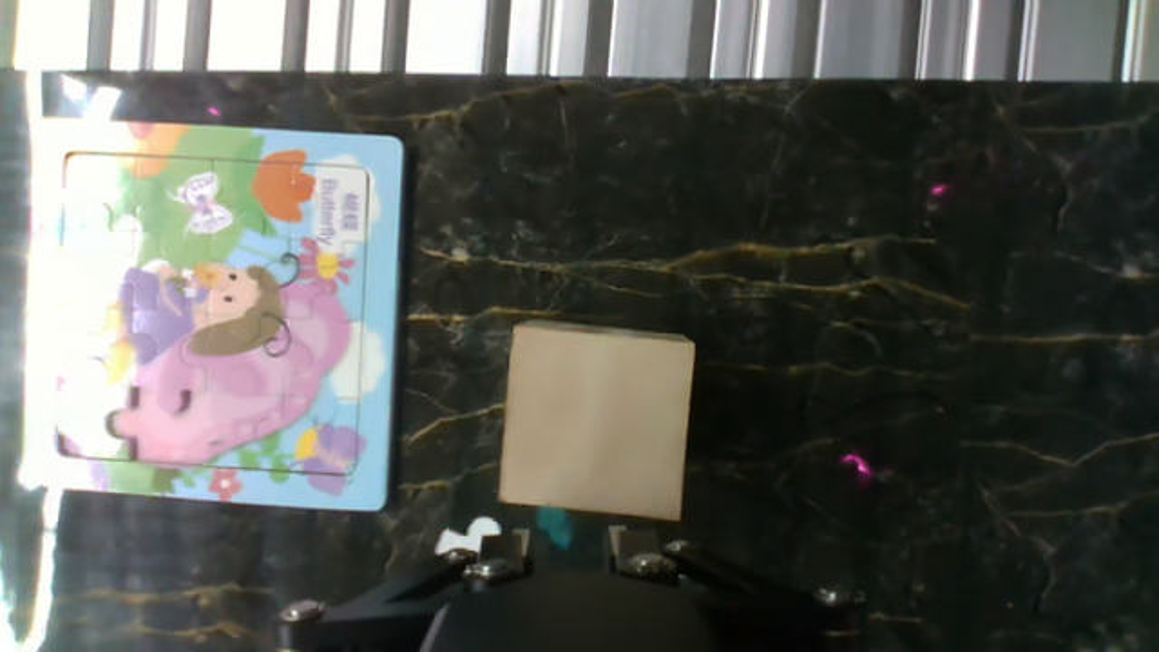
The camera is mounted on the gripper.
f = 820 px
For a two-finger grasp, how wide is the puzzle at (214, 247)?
About 14.8 cm.
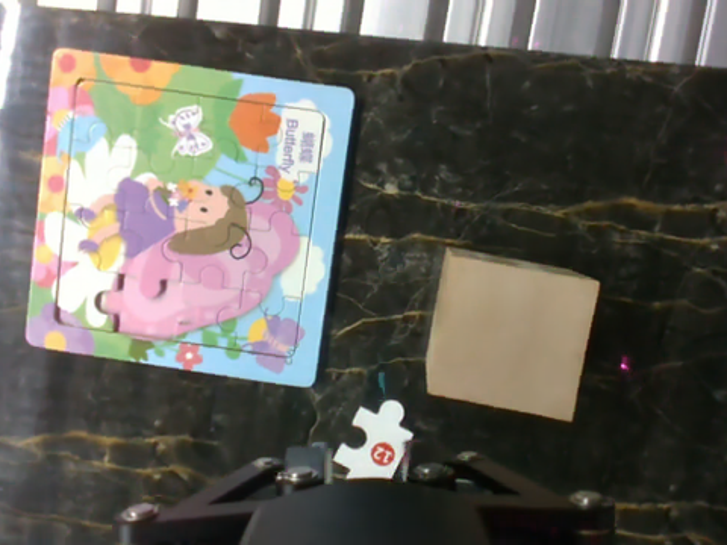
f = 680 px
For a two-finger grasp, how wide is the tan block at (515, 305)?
About 6.1 cm.
